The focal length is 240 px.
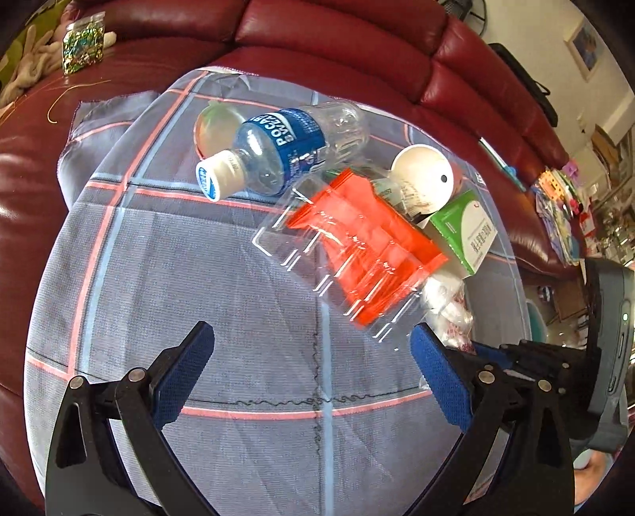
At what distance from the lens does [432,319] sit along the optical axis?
172 millimetres

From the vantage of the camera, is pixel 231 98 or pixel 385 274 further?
pixel 231 98

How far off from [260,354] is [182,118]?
0.802 feet

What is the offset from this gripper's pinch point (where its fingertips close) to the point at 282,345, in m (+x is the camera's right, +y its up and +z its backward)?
(-0.018, -0.021, -0.019)

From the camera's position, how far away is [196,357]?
87 mm

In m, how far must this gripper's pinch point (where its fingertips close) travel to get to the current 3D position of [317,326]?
0.034

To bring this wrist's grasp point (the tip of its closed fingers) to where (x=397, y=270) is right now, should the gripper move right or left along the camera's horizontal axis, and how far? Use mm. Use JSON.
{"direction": "right", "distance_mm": 62}

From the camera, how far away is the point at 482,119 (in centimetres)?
76.7

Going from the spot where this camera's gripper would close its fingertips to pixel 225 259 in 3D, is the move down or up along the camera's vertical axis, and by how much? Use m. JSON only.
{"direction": "up", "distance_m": 0.034}

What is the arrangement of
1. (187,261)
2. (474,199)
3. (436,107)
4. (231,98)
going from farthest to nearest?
(436,107), (474,199), (231,98), (187,261)

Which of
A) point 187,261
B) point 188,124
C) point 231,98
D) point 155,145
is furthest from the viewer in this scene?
point 231,98

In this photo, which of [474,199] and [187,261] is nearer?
[187,261]

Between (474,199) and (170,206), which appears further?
(474,199)

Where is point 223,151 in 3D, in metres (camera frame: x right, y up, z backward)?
(-0.058, 0.071, -0.144)

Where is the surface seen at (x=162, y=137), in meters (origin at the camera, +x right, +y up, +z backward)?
(-0.146, 0.120, -0.187)

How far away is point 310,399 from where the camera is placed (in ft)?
0.455

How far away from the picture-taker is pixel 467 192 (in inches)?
10.86

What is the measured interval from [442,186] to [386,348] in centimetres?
16.2

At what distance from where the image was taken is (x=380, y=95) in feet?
1.916

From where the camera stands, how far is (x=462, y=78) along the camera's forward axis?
26.31 inches

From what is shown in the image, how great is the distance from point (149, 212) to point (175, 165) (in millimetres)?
54

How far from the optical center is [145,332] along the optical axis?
121mm

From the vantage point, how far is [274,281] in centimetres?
16.6

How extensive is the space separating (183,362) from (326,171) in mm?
170

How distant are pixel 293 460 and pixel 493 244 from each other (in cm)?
39.0

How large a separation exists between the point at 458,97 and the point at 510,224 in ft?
1.873

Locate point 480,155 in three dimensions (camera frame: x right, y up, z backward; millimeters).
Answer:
(631, 384, -696)
